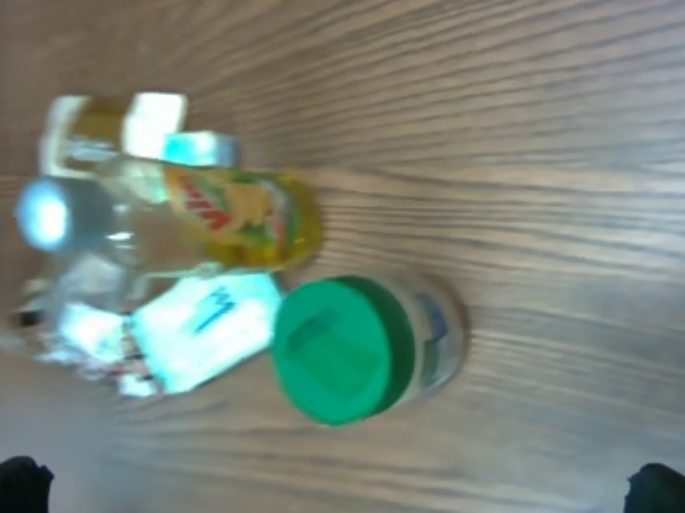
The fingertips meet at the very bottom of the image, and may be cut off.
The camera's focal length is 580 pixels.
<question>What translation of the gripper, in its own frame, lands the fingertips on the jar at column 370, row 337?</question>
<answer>0.7 centimeters to the right, 5.3 centimeters down, 14.0 centimeters forward.</answer>
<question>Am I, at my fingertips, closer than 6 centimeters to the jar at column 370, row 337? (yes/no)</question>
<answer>No.</answer>
